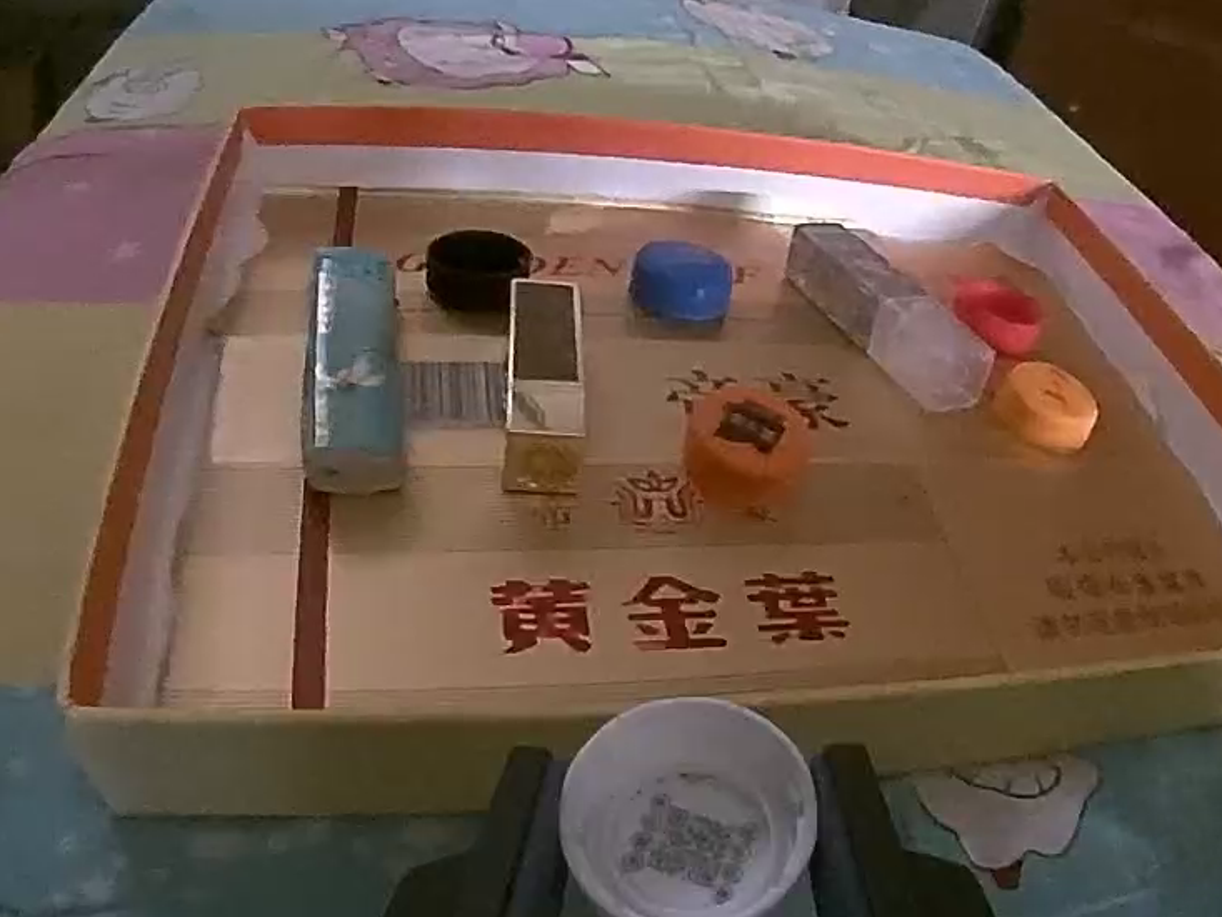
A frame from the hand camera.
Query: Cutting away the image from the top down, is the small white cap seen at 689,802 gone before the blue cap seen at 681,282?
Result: No.
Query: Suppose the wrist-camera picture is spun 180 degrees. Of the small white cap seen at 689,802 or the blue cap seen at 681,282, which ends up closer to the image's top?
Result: The small white cap.
